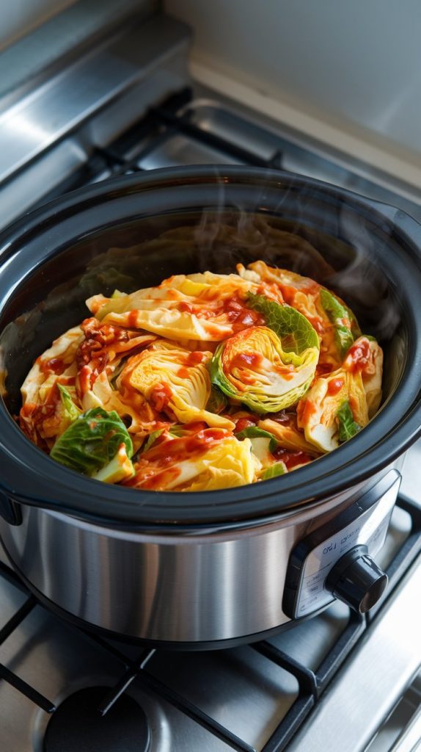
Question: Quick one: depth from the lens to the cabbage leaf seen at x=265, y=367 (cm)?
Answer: I'd say 90.2cm.

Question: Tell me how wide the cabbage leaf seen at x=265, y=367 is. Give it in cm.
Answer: About 7.2cm, judging by the image.

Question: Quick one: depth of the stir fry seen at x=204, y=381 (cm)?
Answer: The camera is 90.6cm from the stir fry seen at x=204, y=381.

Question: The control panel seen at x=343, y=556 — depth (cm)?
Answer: 86.3cm, roughly.

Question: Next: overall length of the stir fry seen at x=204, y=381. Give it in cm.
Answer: About 24.4cm, I think.

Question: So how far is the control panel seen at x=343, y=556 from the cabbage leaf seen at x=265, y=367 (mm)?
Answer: It's about 136mm.

